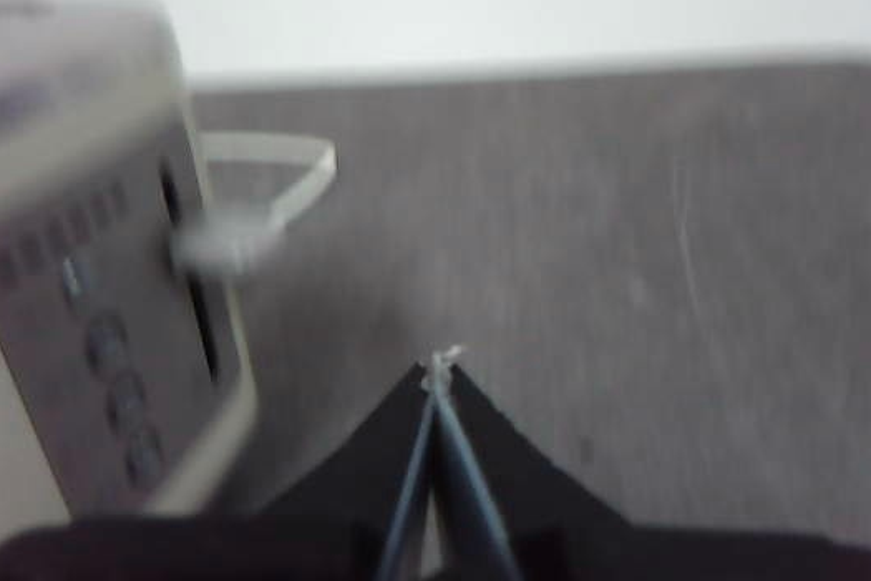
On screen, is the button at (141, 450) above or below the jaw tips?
The button at (141, 450) appears below the jaw tips in the picture.
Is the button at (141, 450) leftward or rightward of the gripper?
Left, I think.
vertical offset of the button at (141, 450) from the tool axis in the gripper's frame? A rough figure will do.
Estimate: 6 centimetres down.
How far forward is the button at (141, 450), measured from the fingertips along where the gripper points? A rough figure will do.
Approximately 6 centimetres.
